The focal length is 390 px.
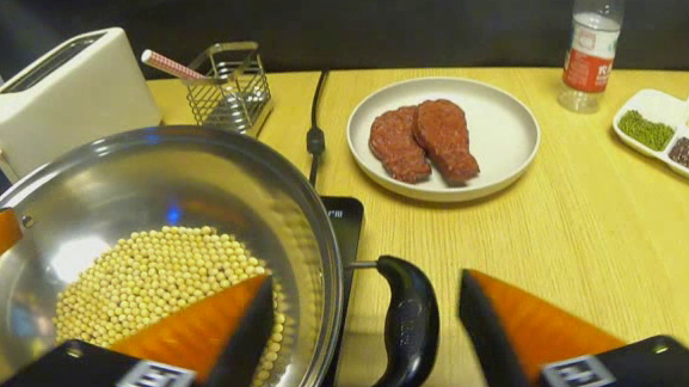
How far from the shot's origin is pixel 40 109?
0.817 ft

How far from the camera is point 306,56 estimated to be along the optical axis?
52.9 cm

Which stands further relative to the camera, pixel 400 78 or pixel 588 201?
pixel 400 78

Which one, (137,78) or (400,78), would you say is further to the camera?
(400,78)

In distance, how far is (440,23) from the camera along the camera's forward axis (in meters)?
0.468

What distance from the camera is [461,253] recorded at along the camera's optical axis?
30.7 cm

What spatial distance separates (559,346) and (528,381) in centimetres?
1.9

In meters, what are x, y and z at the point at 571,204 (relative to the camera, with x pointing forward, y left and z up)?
(0.319, -0.214, -0.021)

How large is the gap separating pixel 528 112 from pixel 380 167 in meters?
0.182

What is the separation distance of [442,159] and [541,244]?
0.131 m

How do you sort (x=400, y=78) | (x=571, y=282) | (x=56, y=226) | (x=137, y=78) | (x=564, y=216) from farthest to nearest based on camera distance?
(x=400, y=78) > (x=137, y=78) > (x=564, y=216) > (x=571, y=282) > (x=56, y=226)

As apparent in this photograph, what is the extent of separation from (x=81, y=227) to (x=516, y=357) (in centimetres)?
27.6

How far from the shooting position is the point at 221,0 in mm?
463

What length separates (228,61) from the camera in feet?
1.534

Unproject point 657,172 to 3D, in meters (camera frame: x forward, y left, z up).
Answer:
(0.316, -0.341, 0.006)

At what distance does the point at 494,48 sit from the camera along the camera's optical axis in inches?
19.09

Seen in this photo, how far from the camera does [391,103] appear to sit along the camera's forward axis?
43.7cm

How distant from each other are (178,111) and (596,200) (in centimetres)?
52.7

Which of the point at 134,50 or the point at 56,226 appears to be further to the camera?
the point at 134,50

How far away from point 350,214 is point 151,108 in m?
0.304

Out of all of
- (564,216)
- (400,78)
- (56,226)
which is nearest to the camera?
(56,226)

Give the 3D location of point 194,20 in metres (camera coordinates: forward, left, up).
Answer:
(0.490, 0.234, 0.285)

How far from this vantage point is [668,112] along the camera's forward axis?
0.353 meters
